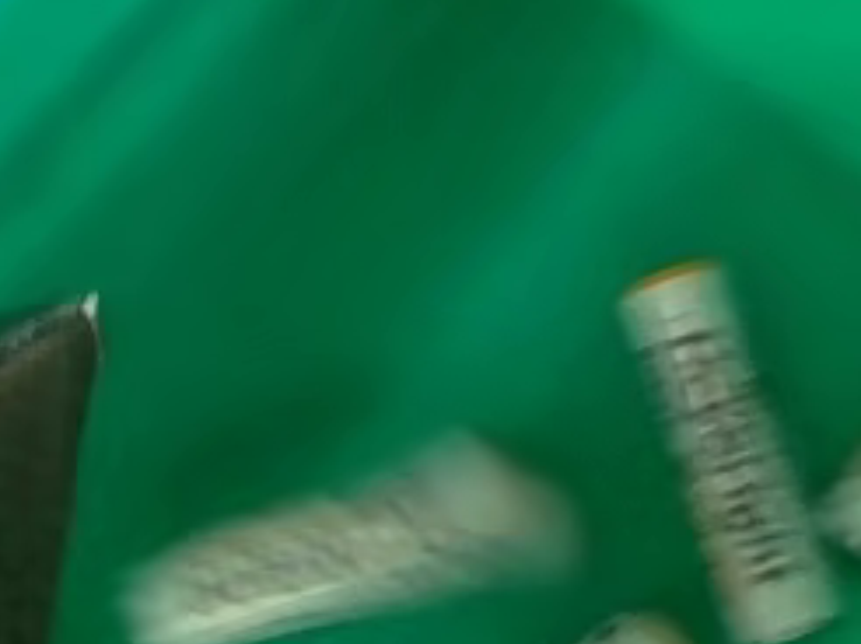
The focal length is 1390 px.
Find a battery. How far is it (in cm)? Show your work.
Position in the image: (750, 512)
Opposite edges: (668, 269), (792, 637)
Apparent size = sqrt((792 - 668)**2 + (637 - 269)**2) = 388 px
Actual size ~ 5.1 cm
Distance = focal length * actual size / apparent size = 1390 * 5.1 / 388 = 18.3 cm
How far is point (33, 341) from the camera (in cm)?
9.1
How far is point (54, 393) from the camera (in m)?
0.09
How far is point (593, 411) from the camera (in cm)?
19.0
